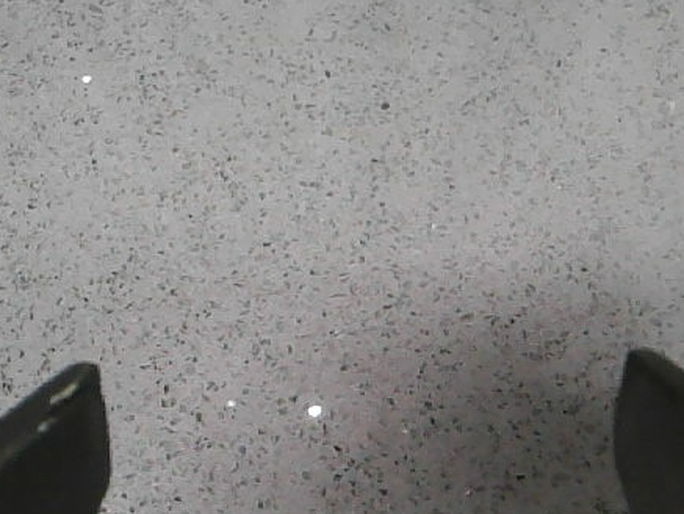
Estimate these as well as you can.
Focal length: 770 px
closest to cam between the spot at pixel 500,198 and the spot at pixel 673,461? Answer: the spot at pixel 673,461
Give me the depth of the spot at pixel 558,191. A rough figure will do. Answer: approx. 11 inches
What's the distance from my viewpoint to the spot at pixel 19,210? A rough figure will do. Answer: approx. 11 inches
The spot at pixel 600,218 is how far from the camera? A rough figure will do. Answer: approx. 11 inches
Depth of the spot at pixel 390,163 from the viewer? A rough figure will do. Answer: approx. 12 inches
